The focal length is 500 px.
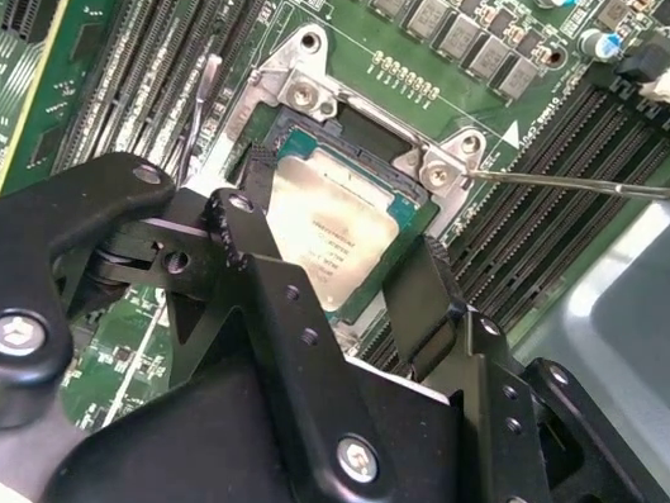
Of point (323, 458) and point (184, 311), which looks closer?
point (323, 458)

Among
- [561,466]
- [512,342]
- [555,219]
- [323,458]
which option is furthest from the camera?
[512,342]

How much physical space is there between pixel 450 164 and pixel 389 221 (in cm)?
2.5

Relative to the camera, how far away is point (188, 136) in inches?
5.71

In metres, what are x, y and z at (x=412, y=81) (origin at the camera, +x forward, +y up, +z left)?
(0.144, 0.049, -0.022)

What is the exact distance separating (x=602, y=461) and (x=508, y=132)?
3.66 inches

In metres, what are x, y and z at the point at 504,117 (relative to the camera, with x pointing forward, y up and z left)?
(0.151, 0.040, -0.050)

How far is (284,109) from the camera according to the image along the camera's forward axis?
142 millimetres

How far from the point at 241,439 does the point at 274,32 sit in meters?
0.109

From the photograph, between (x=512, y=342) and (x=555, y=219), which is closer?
(x=555, y=219)

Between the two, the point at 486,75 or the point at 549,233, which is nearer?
the point at 486,75

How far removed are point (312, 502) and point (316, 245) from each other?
0.328 feet

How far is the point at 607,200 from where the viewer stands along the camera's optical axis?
0.163m

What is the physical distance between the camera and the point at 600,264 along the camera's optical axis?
0.176 metres

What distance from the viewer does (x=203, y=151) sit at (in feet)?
0.485

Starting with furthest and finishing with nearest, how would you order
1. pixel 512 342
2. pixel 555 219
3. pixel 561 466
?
pixel 512 342
pixel 555 219
pixel 561 466

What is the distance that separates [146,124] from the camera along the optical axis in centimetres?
14.2

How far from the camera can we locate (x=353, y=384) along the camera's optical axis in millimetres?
77

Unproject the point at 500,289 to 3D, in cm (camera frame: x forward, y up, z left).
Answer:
(17.6, -1.3, -5.7)

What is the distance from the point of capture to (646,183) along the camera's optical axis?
164 millimetres

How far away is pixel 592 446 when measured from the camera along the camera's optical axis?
0.340 feet

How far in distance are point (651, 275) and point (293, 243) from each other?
11.3 cm
